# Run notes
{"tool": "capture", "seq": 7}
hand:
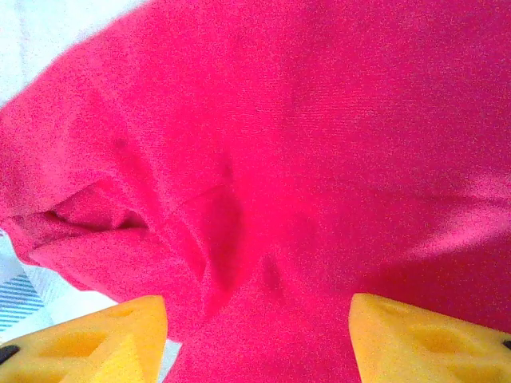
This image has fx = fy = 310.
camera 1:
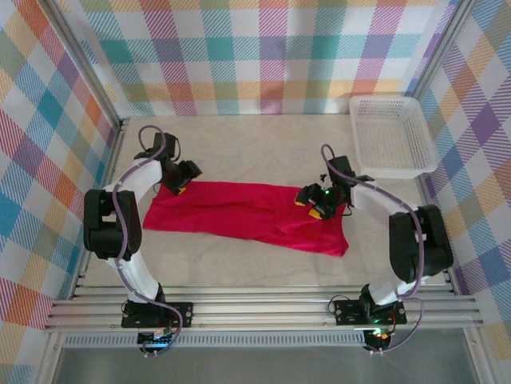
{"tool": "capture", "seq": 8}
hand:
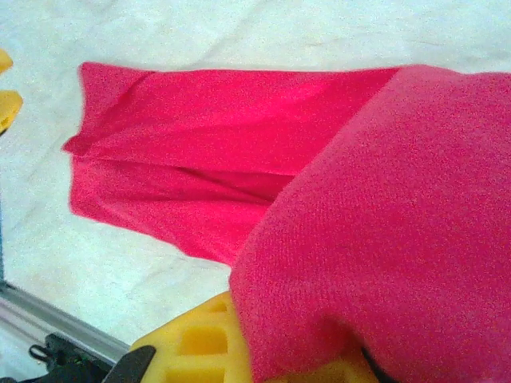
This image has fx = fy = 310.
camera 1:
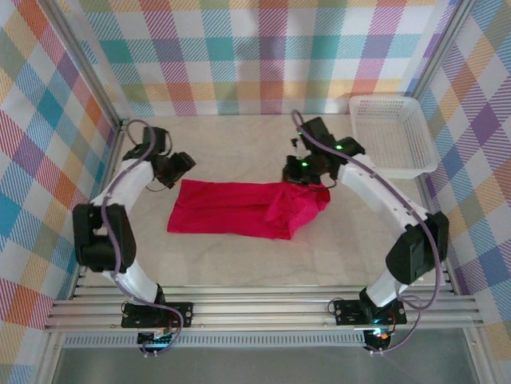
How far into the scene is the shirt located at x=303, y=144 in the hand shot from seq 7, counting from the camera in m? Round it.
0.12 meters
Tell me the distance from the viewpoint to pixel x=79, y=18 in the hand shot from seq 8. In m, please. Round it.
0.41 meters
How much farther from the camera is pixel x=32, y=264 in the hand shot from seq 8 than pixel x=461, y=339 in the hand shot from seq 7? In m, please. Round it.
0.46 meters
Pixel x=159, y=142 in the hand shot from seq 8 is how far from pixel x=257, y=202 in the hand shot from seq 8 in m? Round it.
0.14 meters
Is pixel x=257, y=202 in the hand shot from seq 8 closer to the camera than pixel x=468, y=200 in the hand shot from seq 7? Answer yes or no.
No
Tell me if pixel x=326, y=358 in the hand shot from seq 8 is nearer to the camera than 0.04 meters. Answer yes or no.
No
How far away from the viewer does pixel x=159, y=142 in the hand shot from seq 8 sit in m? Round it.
0.35 meters
